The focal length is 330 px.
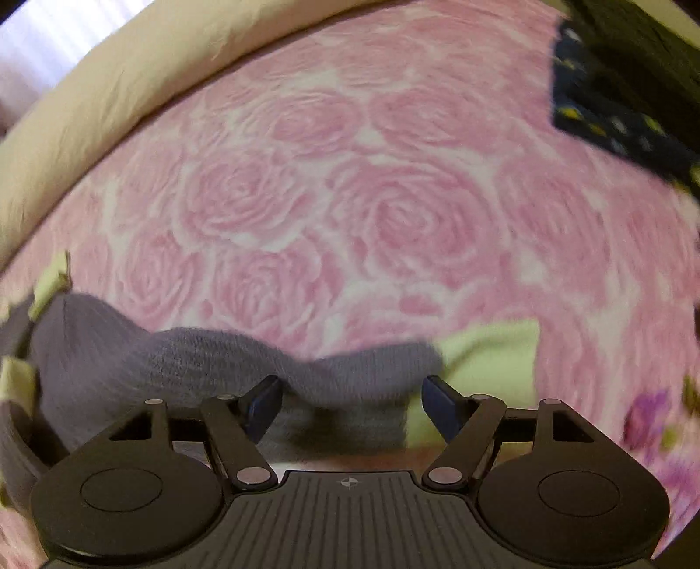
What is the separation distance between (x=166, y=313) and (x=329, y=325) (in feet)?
0.46

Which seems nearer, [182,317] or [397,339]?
[397,339]

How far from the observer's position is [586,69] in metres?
0.17

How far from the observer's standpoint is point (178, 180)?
11.36 inches

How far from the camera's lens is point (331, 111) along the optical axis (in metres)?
0.28

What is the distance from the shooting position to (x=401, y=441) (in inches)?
6.05

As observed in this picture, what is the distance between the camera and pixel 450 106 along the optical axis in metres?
0.26

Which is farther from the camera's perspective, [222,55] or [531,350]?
[222,55]

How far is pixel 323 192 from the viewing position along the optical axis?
24.7 cm

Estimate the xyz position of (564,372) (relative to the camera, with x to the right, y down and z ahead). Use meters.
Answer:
(0.136, 0.047, 0.174)

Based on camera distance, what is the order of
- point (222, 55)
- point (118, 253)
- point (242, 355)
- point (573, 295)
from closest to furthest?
point (242, 355) → point (573, 295) → point (118, 253) → point (222, 55)

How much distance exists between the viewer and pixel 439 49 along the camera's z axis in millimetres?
297

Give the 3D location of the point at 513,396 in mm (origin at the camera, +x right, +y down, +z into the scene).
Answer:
(86, 51, 153)

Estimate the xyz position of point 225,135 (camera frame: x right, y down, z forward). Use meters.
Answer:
(-0.137, -0.176, 0.299)

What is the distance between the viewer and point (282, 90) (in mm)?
311

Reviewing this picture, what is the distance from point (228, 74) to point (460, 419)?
1.589ft

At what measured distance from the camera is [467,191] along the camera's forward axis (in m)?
0.23

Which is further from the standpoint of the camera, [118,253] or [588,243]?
[118,253]

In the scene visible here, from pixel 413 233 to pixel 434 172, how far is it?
0.196 feet

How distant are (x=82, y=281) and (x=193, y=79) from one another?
1.083 feet

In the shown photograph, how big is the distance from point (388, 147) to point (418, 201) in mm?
63

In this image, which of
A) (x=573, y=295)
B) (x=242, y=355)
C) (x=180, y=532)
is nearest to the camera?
(x=180, y=532)

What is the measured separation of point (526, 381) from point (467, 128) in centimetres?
21.7
